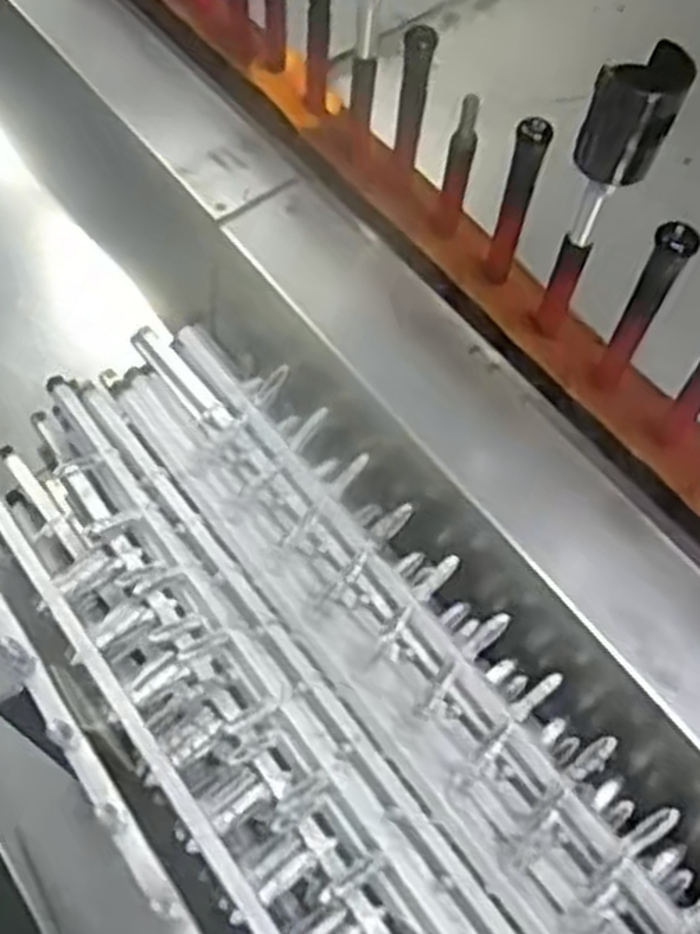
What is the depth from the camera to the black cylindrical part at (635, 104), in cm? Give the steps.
Opposite edges: (667, 39), (595, 184)
Physical span parallel to the image plane ≈ 8.3 cm
Apparent span = √((667 - 595)² + (184 - 39)²) = 162 px
Focal length ≈ 980 px
Distance = focal length · physical span / apparent span = 980 · 8.3 / 162 = 50.2 cm
